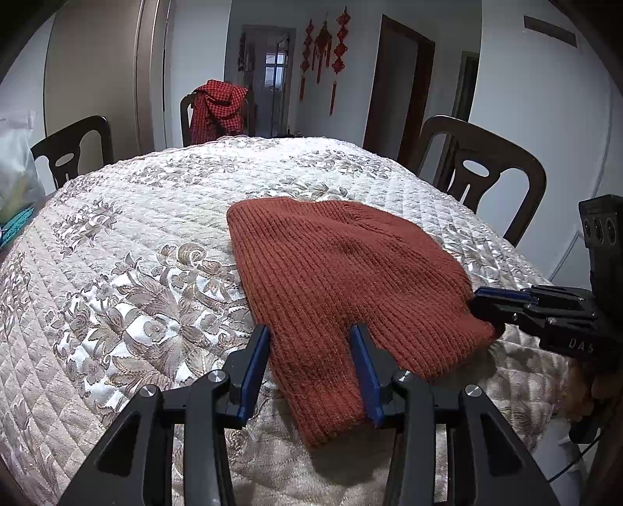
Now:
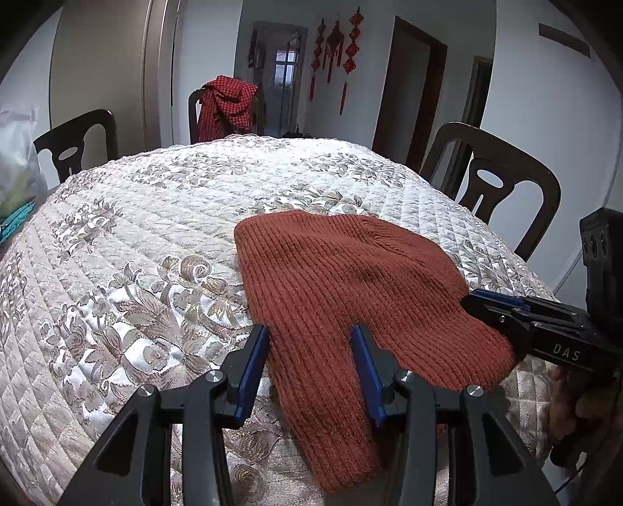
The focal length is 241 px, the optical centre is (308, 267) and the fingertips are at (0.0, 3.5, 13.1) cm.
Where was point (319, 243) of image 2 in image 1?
[304, 222]
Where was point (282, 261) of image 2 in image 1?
[270, 236]
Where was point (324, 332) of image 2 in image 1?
[307, 291]
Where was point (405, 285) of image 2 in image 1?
[383, 256]
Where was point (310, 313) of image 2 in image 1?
[296, 276]
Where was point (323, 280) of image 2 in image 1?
[307, 250]
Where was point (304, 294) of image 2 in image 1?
[290, 262]
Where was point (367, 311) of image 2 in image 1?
[348, 274]
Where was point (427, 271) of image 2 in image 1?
[405, 245]
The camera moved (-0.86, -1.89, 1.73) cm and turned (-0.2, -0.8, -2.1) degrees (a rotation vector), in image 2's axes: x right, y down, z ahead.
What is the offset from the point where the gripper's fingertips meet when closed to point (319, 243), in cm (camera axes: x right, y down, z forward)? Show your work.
In image 1: (304, 222)
Lens distortion: small
With the camera's turn undone = (304, 222) rotated by (0.2, 0.8, 2.1) degrees = (309, 221)
Parallax in y = 221 − 243 = -22 px
Pixels from centre = 221 − 267 = -46 px
Depth = (focal length × move down − pixels from centre × move ahead) / parallax = (241 × (-1.89) − (-46) × 1.73) / (-22) = (-455.49 − (-79.58)) / (-22) = -375.91 / (-22) = 17.1 cm
Right of the camera = (x − centre x) × depth / focal length = (319 − 308) × 17.1 / 241 = 0.8 cm
Down from the camera = (y − centre y) × depth / focal length = (243 − 267) × 17.1 / 241 = -1.7 cm
From the fingertips = (right, down, depth) − fingertips = (0.8, -1.7, 17.1) − (0.0, 3.5, 13.1) = (0.8, -5.2, 4.0) cm
Between the fingers? no
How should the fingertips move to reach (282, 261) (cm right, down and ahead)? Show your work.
In image 1: (270, 236)
Lens distortion: small
With the camera's turn undone = (270, 236) rotated by (0.2, 0.8, 2.1) degrees = (275, 234)
Parallax in y = 234 − 261 = -27 px
Pixels from centre = 234 − 267 = -33 px
Depth = (focal length × move down − pixels from centre × move ahead) / parallax = (241 × (-1.89) − (-33) × 1.73) / (-27) = (-455.49 − (-57.09)) / (-27) = -398.4 / (-27) = 14.8 cm
Right of the camera = (x − centre x) × depth / focal length = (282 − 308) × 14.8 / 241 = -1.6 cm
Down from the camera = (y − centre y) × depth / focal length = (261 − 267) × 14.8 / 241 = -0.4 cm
From the fingertips = (right, down, depth) − fingertips = (-1.6, -0.4, 14.8) − (0.0, 3.5, 13.1) = (-1.6, -3.9, 1.7) cm
Between the fingers? no
